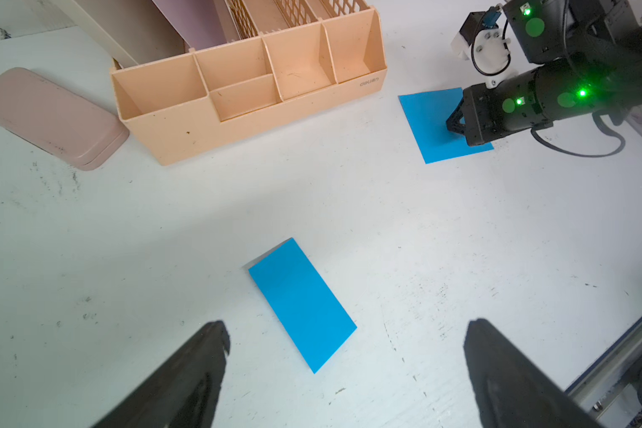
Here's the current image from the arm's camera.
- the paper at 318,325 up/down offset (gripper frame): Down: 18.3 centimetres
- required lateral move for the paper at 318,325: Left
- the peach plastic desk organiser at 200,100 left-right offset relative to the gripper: Left: 15.5 centimetres
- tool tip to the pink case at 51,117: 43.8 centimetres
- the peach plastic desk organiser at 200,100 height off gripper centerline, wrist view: Up: 1.8 centimetres
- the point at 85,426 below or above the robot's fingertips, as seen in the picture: Below
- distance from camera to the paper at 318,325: 30.1 centimetres
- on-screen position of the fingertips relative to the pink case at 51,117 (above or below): Below
